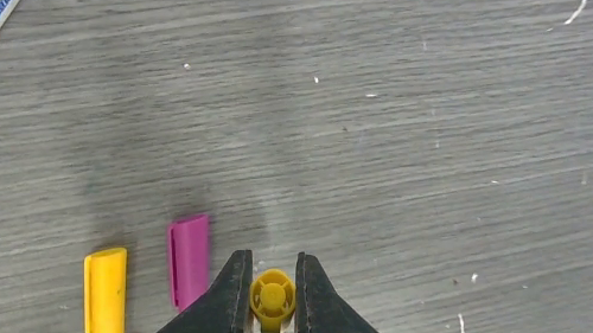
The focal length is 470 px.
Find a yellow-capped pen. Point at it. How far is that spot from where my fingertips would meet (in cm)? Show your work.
Where the fingertips would meet: at (270, 264), depth ≈ 14.9 cm
Yellow-capped pen: at (103, 266), depth ≈ 15.6 cm
Forward = object depth - fingertip depth = 15.6 - 14.9 = 0.7 cm
Right of the fingertips ≈ -5.6 cm
Down from the fingertips ≈ 0.1 cm
Distance = sqrt(forward^2 + right^2 + down^2) = sqrt(0.7^2 + (-5.6)^2 + 0.1^2) = 5.6 cm
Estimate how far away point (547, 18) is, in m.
0.176
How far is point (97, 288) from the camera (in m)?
0.159
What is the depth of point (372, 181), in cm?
17.9
